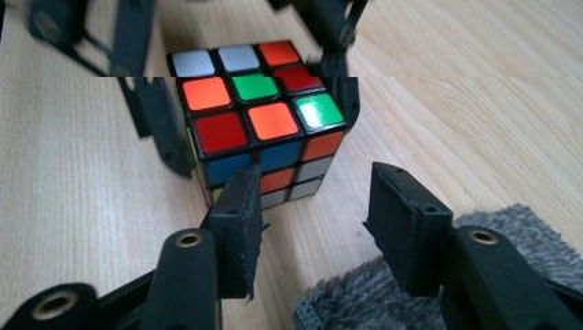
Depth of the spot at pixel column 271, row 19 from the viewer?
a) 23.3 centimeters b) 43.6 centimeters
a

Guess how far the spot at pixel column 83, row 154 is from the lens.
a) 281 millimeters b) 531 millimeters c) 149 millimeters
c

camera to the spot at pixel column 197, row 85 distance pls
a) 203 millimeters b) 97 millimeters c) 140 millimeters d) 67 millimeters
b

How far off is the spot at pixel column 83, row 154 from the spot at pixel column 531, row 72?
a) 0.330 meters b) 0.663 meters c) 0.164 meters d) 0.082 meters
a

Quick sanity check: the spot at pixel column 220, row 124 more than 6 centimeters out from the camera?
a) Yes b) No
a

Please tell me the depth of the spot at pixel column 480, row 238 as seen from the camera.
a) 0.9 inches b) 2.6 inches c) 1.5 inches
b

